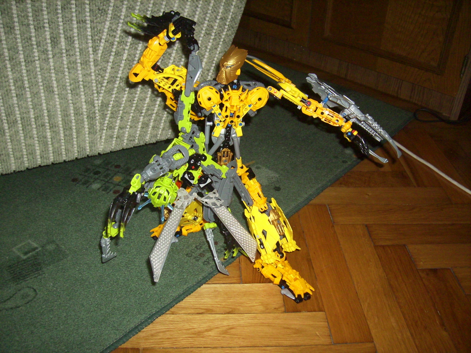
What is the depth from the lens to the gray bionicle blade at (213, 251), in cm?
70.5
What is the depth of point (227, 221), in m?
0.65
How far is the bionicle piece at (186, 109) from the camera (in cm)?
60.5
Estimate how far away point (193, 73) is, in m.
0.58
